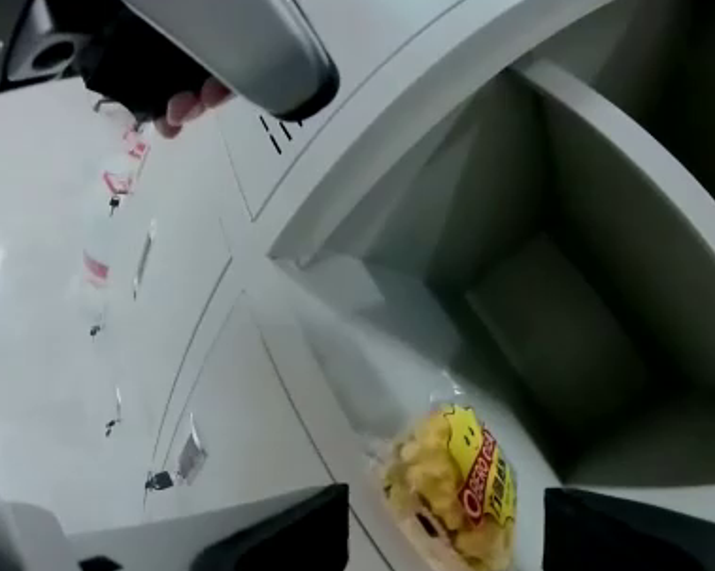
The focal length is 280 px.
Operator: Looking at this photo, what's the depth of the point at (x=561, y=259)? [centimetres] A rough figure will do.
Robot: 40 cm.
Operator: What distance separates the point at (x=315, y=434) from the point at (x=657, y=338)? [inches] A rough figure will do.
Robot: 16 in.
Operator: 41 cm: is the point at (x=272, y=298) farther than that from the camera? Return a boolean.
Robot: False
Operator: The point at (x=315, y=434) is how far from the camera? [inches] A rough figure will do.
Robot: 5 in.
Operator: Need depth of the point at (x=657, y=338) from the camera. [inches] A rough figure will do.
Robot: 9 in.
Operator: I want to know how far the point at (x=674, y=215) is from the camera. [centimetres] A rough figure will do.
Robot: 9 cm.
